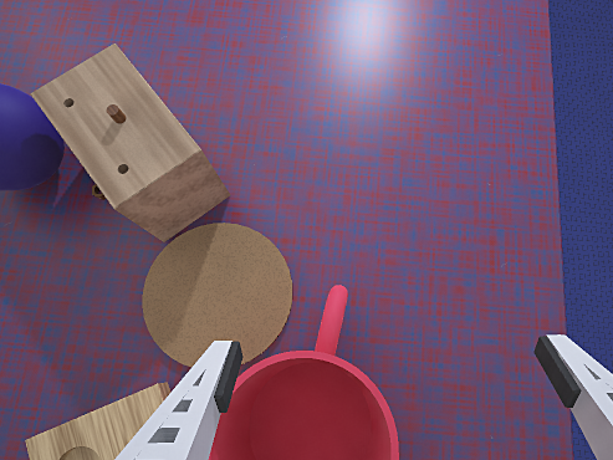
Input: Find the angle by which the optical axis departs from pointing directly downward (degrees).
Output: 19
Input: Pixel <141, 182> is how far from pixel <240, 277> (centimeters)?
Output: 7.8
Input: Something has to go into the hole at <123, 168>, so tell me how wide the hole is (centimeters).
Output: 0.6
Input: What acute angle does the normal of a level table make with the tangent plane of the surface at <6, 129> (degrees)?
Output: 40
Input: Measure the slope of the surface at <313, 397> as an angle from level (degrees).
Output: 0
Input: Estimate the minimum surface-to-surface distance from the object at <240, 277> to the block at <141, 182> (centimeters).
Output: 0.4
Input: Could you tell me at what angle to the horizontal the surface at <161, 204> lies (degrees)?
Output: 90
